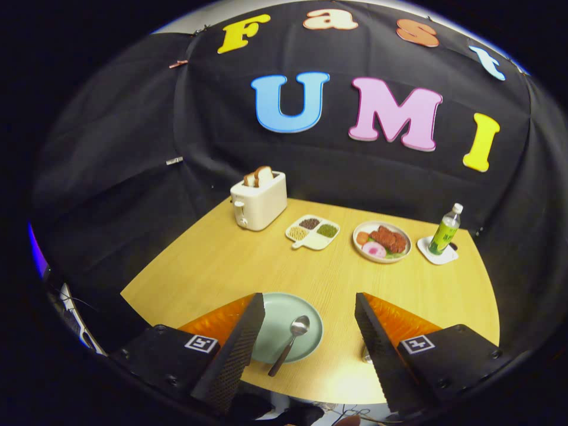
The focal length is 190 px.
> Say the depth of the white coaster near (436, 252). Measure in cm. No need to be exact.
46 centimeters
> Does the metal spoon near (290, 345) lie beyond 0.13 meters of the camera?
Yes
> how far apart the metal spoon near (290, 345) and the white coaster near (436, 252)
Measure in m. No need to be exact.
0.52 meters
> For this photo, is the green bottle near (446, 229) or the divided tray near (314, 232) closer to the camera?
The green bottle
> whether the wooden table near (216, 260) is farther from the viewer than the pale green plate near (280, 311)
Yes
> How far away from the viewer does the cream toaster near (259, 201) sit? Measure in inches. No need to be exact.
25 inches
